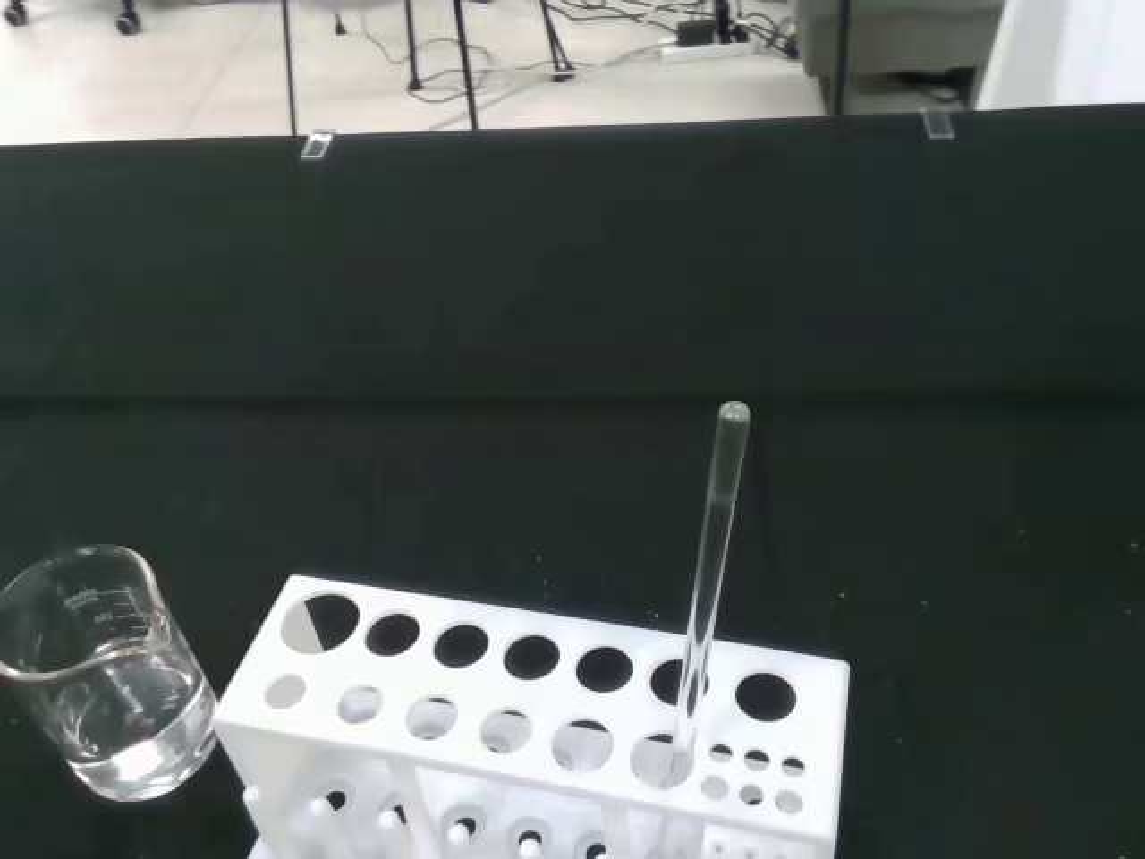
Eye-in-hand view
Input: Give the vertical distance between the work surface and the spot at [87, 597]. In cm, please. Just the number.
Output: 7.2
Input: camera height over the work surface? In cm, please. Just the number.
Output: 43.2
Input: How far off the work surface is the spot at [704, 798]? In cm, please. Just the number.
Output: 8.8
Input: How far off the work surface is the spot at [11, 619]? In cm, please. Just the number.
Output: 9.1
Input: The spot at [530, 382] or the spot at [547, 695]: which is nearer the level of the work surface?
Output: spot at [530, 382]
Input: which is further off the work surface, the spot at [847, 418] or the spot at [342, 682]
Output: spot at [342, 682]
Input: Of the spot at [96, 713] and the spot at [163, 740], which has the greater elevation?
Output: spot at [96, 713]
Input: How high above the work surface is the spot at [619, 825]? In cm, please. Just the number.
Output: 6.4
